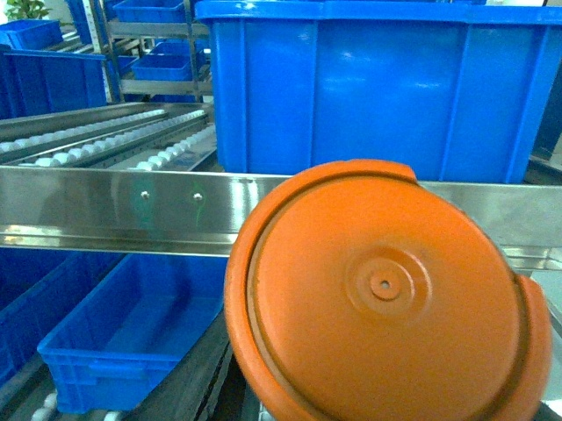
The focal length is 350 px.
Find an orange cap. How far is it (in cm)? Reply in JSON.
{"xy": [381, 298], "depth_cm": 6.4}
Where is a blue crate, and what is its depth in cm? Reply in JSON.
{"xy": [154, 296], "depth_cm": 105.7}
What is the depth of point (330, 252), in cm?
6.5
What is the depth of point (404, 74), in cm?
32.1
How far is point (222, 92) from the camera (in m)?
0.341
